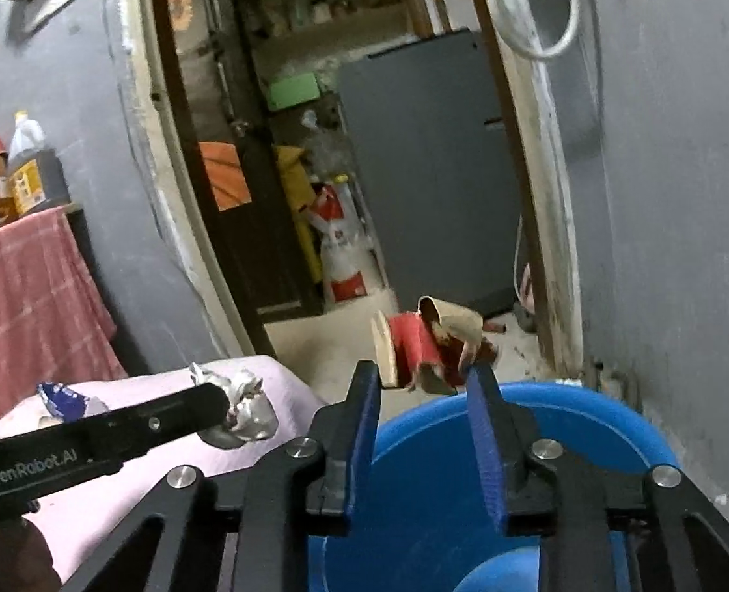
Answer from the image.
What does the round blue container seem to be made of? It seems to be made of plastic.
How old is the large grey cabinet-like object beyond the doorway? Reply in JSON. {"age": null, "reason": "The photo can't show how old it is."}
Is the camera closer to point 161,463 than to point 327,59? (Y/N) Y.
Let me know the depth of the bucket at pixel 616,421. About 246 mm.
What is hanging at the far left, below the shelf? It is a reddish-pink checked cloth.
